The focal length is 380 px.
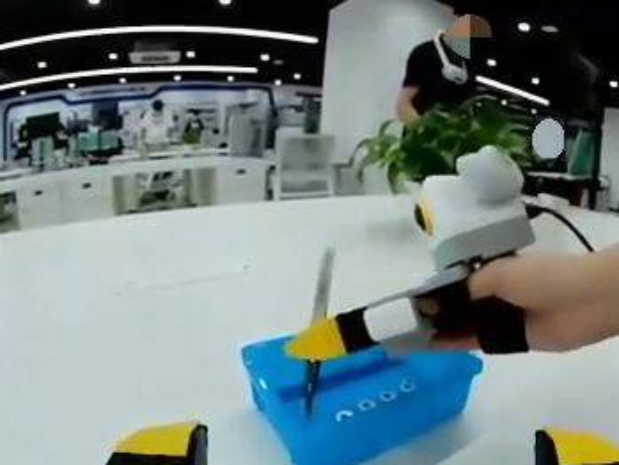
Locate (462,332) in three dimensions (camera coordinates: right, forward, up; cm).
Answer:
(10.0, 22.7, -6.7)

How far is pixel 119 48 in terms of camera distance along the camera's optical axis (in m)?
4.63

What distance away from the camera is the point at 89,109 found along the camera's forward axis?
15.592 ft

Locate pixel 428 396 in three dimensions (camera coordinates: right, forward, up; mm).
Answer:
(84, 245, -120)

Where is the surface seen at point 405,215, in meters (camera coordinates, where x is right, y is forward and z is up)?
(0.279, 1.069, 0.050)

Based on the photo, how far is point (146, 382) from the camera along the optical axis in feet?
1.06

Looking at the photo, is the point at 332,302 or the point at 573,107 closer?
the point at 332,302

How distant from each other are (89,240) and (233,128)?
2875 millimetres

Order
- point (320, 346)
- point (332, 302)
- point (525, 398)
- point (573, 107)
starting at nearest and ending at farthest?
point (320, 346), point (525, 398), point (332, 302), point (573, 107)

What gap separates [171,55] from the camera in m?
4.88

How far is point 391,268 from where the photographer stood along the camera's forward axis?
0.64m

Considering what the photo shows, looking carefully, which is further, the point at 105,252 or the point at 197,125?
the point at 197,125

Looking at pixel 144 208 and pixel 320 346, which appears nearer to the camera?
pixel 320 346

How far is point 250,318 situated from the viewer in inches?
18.05

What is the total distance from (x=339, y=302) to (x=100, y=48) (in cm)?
590.7

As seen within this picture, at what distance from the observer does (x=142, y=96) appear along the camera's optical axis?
194.17 inches

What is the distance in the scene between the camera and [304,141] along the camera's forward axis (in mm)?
3159

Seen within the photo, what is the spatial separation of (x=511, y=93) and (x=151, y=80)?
16.761 ft

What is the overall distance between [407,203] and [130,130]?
16.279ft

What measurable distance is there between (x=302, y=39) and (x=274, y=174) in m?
2.85

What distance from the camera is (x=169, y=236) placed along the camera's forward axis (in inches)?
32.15

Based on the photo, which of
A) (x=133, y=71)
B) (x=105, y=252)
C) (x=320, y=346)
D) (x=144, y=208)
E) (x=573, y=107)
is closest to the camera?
(x=320, y=346)

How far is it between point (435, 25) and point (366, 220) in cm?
317.0
